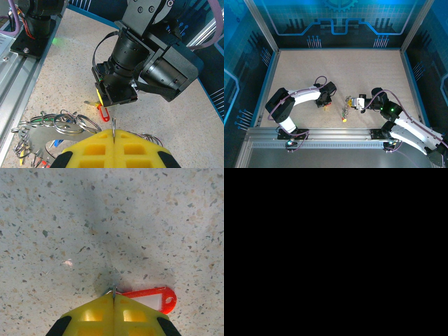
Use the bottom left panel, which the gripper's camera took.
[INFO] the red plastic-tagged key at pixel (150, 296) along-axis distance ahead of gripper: 8 millimetres
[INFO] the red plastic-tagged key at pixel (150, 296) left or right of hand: Right
